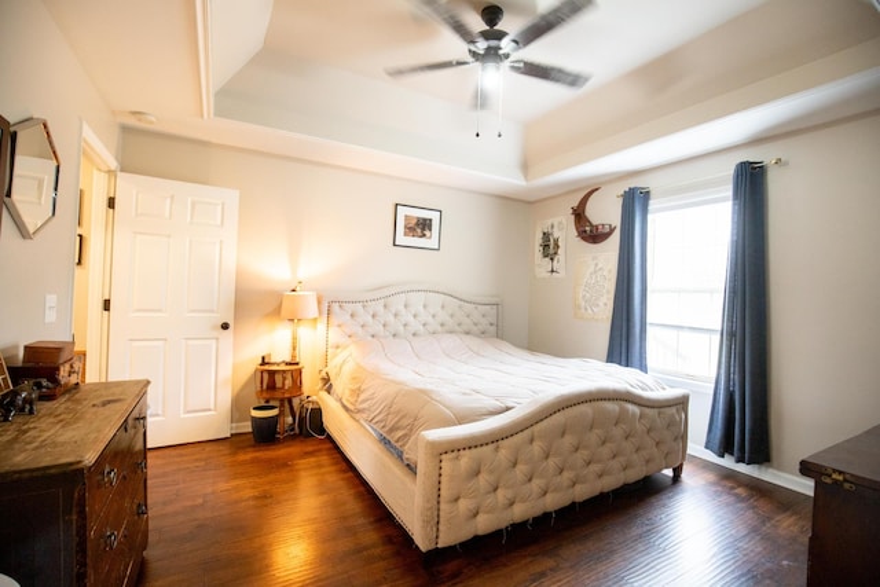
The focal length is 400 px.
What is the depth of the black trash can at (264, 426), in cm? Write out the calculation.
Edge pixels: (265, 404), (265, 443)
Actual span: about 32.5 cm
Span in the image = 443 - 404 = 39 px
Distance = focal length * actual span / span in the image = 400 * 32.5 / 39 = 333.3 cm
